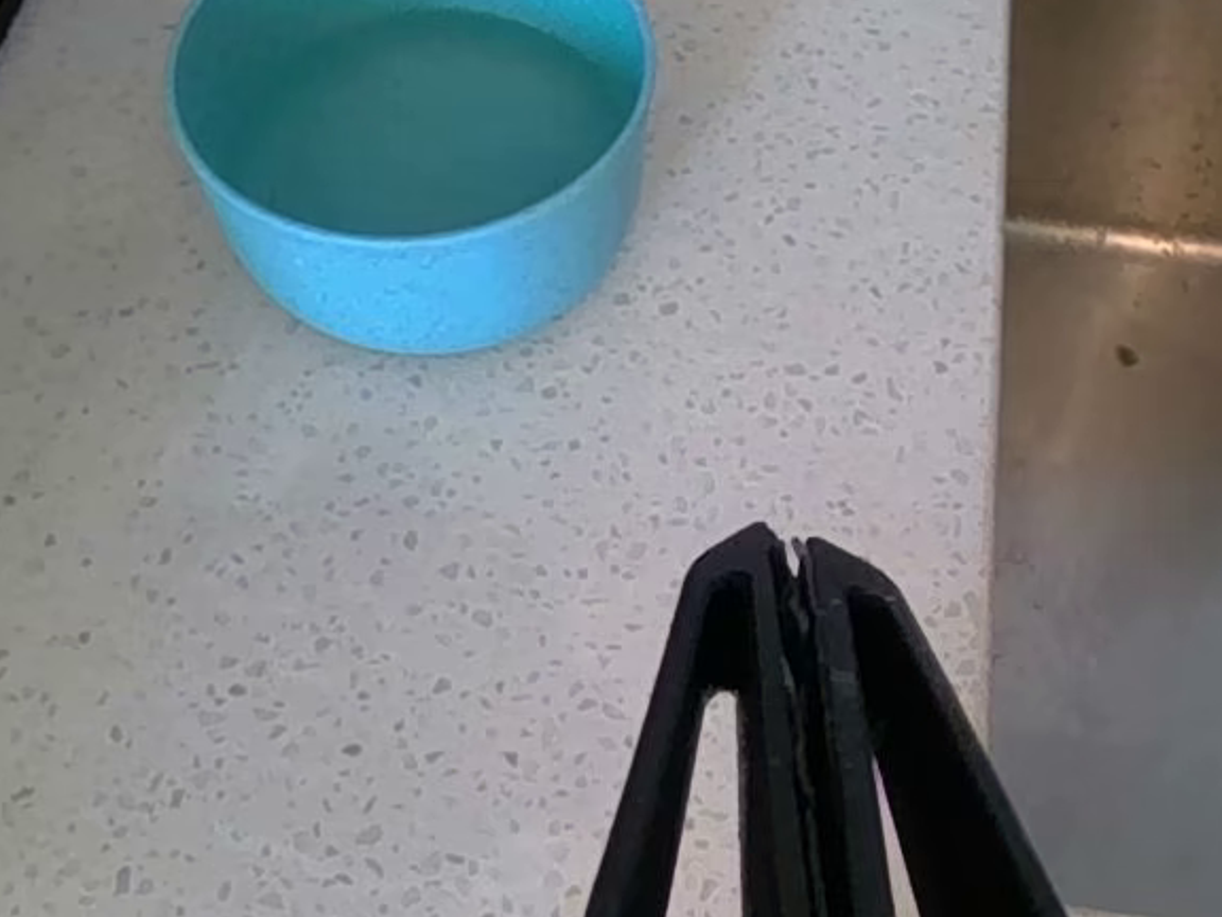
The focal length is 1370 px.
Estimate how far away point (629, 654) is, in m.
0.314
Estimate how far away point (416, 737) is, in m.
0.304
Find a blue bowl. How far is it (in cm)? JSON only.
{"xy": [414, 52], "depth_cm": 37.4}
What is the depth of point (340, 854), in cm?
29.1
